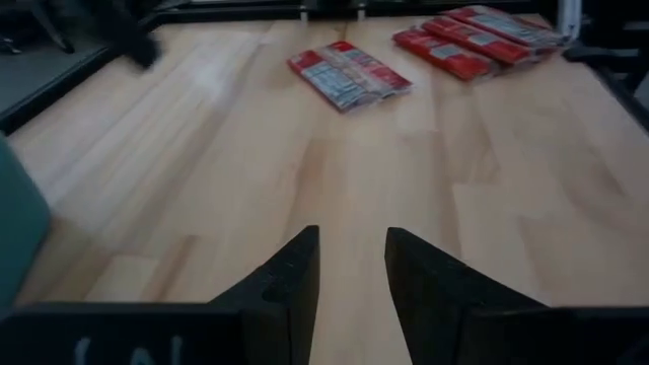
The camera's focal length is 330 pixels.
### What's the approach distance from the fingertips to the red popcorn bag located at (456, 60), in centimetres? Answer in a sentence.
The axial distance from the jaws to the red popcorn bag located at (456, 60) is 34.8 cm.

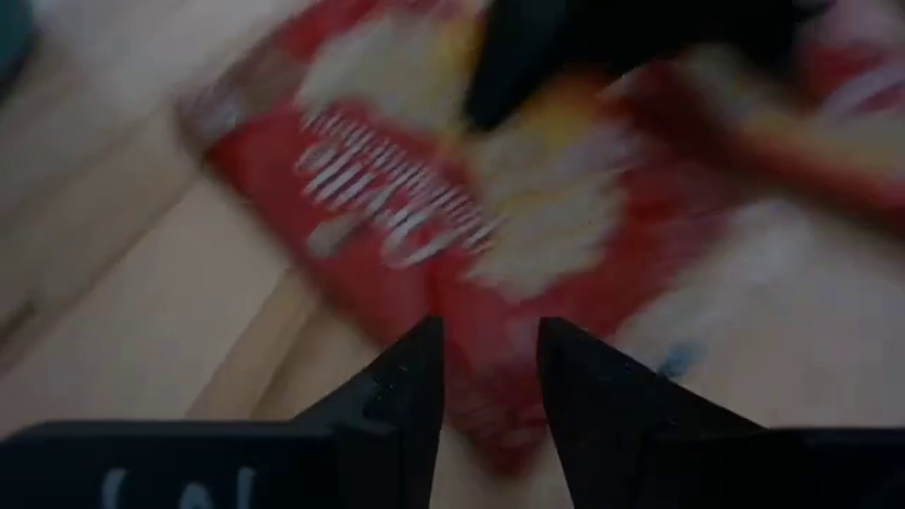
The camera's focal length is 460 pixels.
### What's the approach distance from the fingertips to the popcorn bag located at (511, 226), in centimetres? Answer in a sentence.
The axial distance from the jaws to the popcorn bag located at (511, 226) is 3.1 cm.

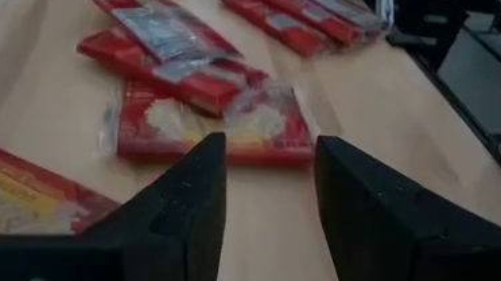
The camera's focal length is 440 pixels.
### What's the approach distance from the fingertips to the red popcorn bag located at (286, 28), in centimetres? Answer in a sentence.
The axial distance from the jaws to the red popcorn bag located at (286, 28) is 41.6 cm.

